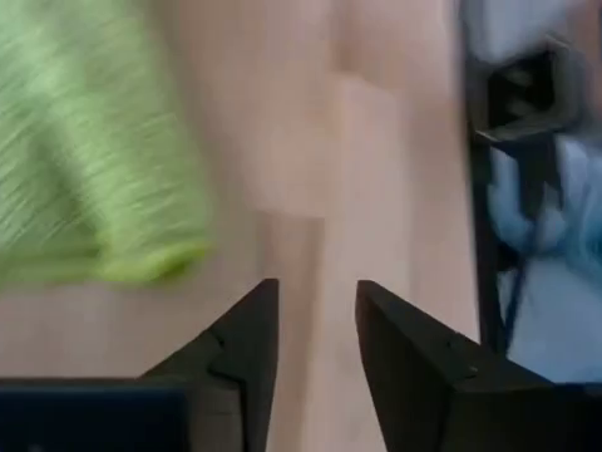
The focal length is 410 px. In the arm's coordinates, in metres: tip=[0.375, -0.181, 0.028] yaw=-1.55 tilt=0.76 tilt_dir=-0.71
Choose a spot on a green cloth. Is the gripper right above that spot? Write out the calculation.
Green cloth: at (43, 171)
Where the gripper would land: (259, 302)
Error right in the picture: about -0.068 m
Error up in the picture: about 0.034 m
Picture right, in the arm's axes = (cos(yaw), sin(yaw)) = (cos(-1.55), sin(-1.55)) = (0.021, -1.000)
Picture up, in the arm's axes = (-sin(yaw), cos(yaw)) = (1.000, 0.021)
Move = error right * picture right + error up * picture up = -0.068 * (0.021, -1.000) + 0.034 * (1.000, 0.021) = (0.033, 0.069) m
Target = tip + move = (0.375, -0.181) + (0.033, 0.069) = (0.408, -0.112) m
Length of the move = sqrt(0.033^2 + 0.069^2) = 0.076 m
Lined up (within 0.02 m)? 0.076 >= 0.02, so no
